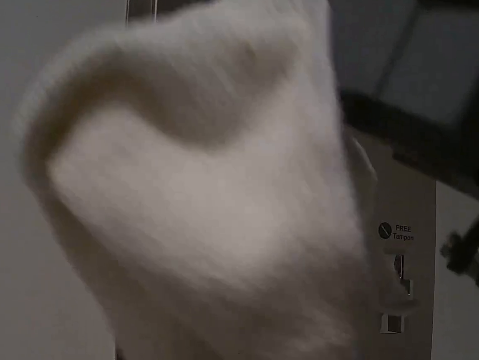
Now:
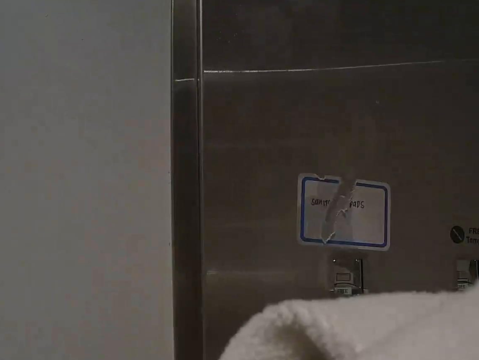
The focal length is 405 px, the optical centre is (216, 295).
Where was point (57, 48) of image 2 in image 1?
[10, 13]
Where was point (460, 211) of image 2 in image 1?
[389, 206]
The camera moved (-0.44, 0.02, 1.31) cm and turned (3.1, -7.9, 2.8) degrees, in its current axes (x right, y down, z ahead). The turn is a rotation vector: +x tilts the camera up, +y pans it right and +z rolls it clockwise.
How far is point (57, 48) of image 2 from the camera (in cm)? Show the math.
Match in image 1: (10, 13)
Lens distortion: too large to triangulate
Depth ≈ 34.0 cm
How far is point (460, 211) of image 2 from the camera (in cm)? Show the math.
Match in image 1: (389, 206)
Lens distortion: too large to triangulate
Depth ≈ 35.3 cm
